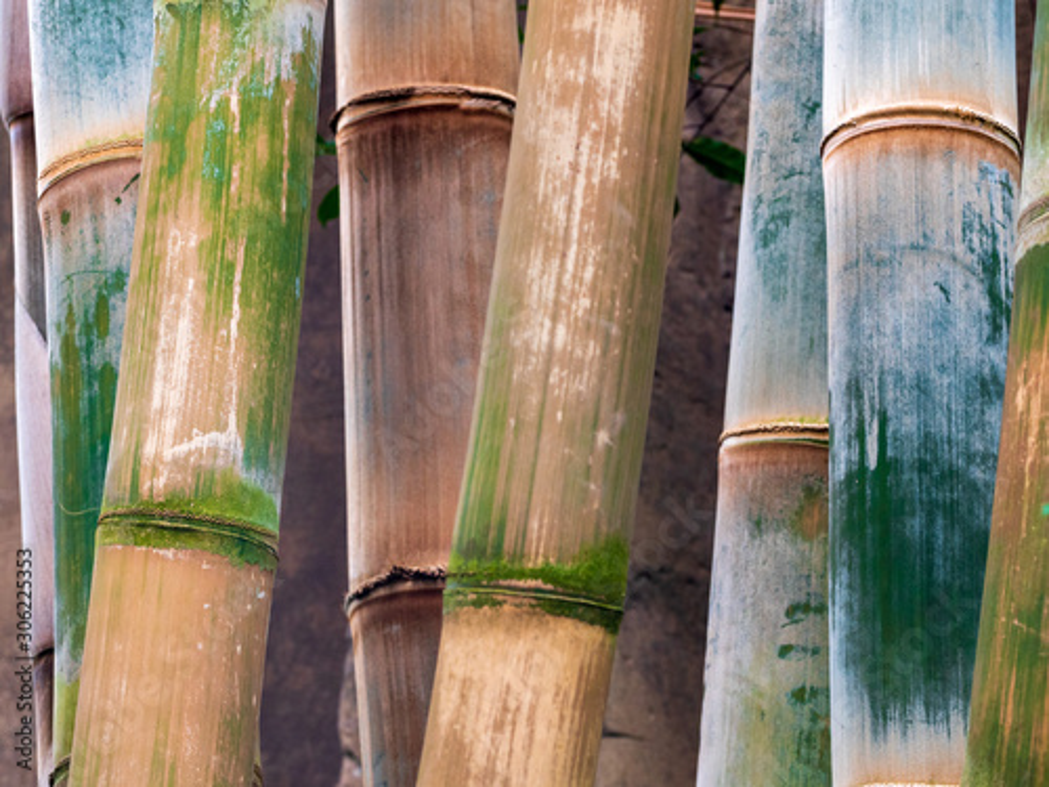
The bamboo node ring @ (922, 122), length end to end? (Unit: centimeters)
It's about 10 cm long.
